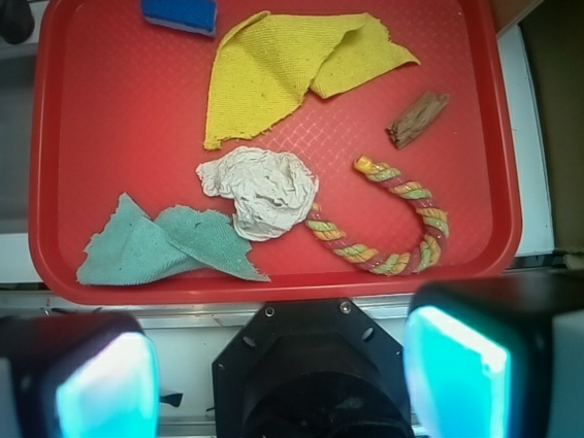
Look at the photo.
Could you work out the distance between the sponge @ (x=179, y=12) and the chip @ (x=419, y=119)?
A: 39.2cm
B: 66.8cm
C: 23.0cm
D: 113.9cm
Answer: C
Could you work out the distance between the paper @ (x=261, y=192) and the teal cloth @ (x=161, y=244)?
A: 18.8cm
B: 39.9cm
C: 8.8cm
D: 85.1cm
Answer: C
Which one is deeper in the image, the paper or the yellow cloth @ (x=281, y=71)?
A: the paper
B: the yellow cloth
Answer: B
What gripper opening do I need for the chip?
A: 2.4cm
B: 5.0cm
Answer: A
